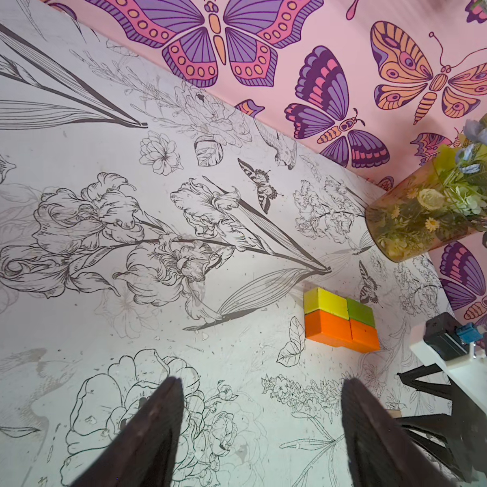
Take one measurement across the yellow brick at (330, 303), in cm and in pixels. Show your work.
Actual size ≈ 6.8 cm
Edges: (303, 299), (348, 306)
Size in the image = √((348 - 303)² + (306 - 299)²) = 46 px
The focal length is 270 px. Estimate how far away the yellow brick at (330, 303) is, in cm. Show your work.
Distance = focal length · actual size / size in the image = 270 · 6.8 / 46 = 39.9 cm
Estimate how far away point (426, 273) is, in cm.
71.3
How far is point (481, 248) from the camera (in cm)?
72.6
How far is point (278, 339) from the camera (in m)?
0.34
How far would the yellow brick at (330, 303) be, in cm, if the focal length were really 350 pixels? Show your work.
Distance = focal length · actual size / size in the image = 350 · 6.8 / 46 = 51.7 cm
